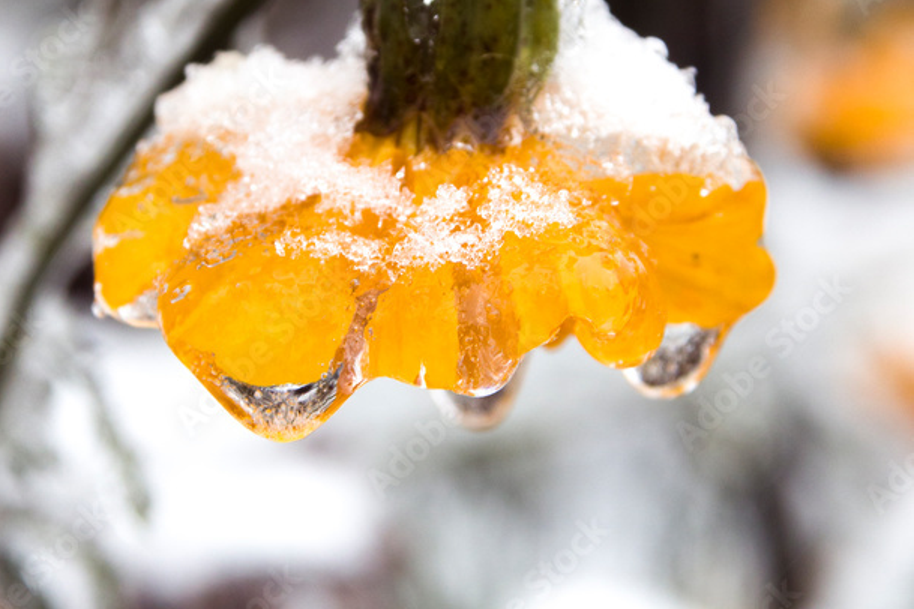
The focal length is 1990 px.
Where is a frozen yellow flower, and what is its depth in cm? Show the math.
Pixel: (437, 171)
Edge pixels: (107, 309), (671, 69)
Size in the image = √((671 − 107)² + (309 − 69)²) = 613 px
Real size ≈ 3.0 cm
Distance from the camera = focal length × real size ÷ size in the image = 1990 × 3.0 ÷ 613 = 9.7 cm
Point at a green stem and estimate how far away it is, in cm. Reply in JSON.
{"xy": [204, 47], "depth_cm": 11.3}
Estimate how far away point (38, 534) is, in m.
0.135
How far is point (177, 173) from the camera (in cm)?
10.1
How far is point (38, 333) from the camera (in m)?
0.133
